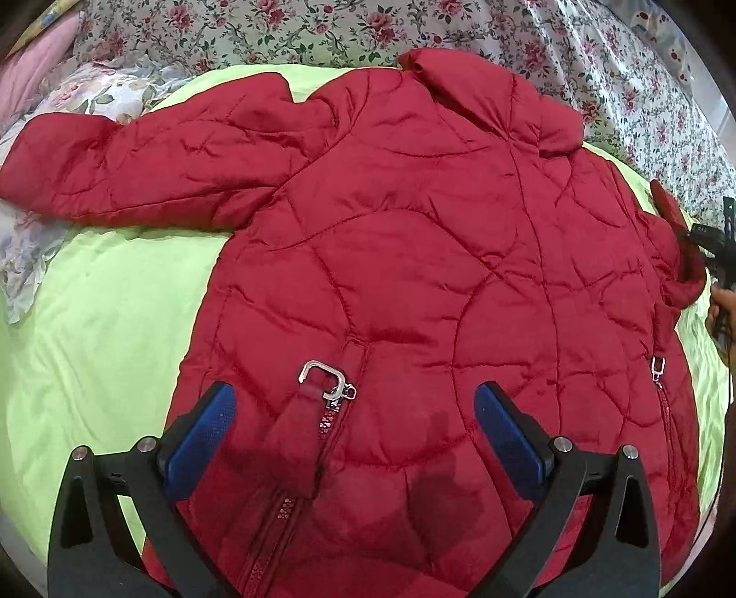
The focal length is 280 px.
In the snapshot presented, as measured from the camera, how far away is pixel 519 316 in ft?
0.54

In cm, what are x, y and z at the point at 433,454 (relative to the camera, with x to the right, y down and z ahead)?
(4.0, 7.8, 12.7)

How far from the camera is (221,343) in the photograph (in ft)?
0.46

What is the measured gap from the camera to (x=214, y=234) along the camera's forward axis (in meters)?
0.21

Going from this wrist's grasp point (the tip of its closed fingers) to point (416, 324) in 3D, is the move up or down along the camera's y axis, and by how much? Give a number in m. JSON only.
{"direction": "up", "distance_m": 0.022}

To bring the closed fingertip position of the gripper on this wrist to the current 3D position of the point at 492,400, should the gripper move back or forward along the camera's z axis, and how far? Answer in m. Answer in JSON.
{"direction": "back", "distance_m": 0.040}

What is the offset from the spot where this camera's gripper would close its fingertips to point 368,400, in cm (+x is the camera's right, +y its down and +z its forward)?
(0.7, 1.6, 0.9)

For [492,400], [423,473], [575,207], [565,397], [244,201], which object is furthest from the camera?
[575,207]

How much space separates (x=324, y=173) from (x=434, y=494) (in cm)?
21.4

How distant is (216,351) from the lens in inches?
5.43

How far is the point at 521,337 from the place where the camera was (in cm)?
15.8

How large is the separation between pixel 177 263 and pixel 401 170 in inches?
7.45

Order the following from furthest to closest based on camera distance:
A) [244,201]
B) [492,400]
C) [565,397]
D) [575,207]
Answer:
[575,207] → [244,201] → [565,397] → [492,400]

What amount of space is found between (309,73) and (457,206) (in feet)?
0.89

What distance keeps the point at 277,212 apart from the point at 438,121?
0.18 m

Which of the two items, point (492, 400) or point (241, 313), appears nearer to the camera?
point (492, 400)

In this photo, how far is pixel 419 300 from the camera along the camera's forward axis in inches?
6.34

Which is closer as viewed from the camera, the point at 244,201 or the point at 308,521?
the point at 308,521

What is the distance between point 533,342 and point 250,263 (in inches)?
7.49

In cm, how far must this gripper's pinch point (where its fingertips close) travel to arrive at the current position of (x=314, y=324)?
4.0

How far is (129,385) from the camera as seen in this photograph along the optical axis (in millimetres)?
147

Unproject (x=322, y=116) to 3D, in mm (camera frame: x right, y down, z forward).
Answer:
(-27, -153, 198)

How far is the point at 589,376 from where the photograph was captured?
6.02 inches

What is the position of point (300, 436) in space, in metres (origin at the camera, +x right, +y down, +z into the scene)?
(-0.026, 0.064, 0.122)

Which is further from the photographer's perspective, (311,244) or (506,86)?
(506,86)

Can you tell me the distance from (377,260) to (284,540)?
0.17m

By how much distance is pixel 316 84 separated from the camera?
0.847ft
